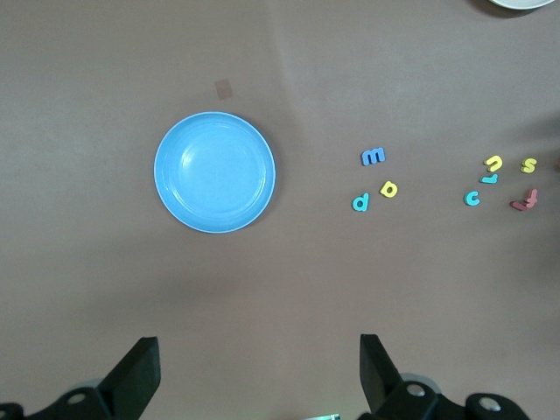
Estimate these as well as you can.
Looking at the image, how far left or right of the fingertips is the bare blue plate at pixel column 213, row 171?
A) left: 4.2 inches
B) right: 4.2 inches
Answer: A)
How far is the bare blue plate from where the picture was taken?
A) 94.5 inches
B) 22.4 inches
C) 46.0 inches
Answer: B)
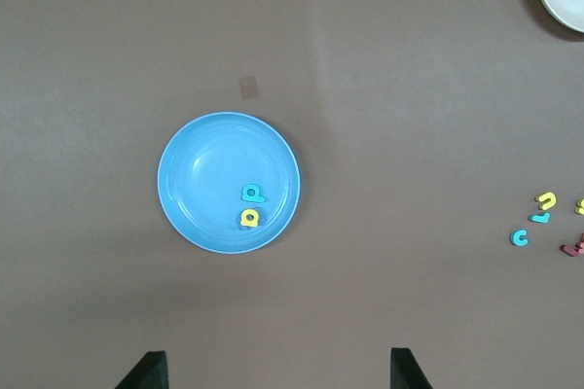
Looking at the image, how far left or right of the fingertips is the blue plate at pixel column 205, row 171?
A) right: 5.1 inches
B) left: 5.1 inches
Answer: B)
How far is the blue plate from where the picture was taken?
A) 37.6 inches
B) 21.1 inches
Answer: B)
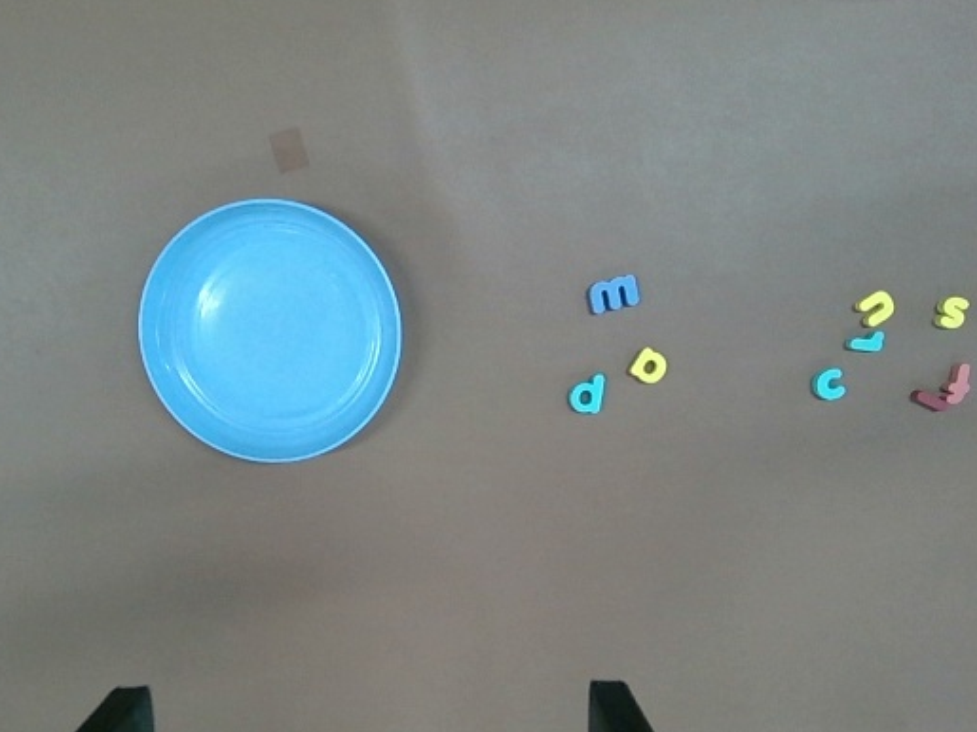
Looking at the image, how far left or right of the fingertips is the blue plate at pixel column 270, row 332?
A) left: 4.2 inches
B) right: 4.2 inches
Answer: A)
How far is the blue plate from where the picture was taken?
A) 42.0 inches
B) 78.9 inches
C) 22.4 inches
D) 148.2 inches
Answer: C)
